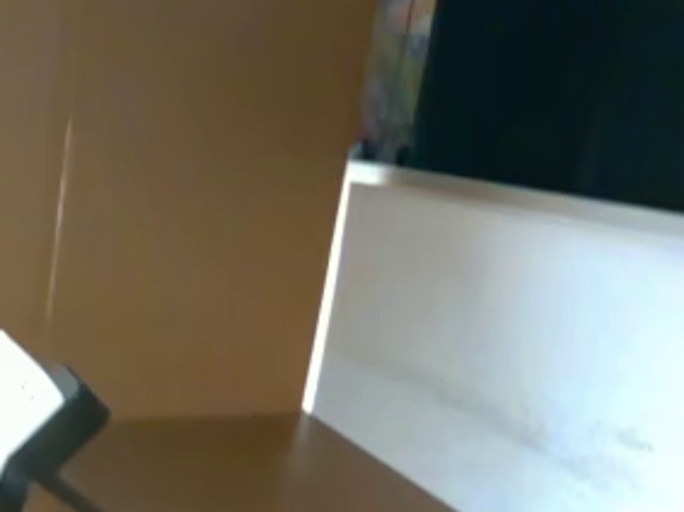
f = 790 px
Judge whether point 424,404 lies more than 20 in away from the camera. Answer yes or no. Yes
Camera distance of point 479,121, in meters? Approximately 1.316 m
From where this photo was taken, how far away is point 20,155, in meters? Approximately 0.881 m
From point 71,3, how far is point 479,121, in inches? Approximately 27.0 in
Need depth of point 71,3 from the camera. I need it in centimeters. Approximately 88.4 cm
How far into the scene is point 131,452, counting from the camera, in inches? Approximately 36.3 in
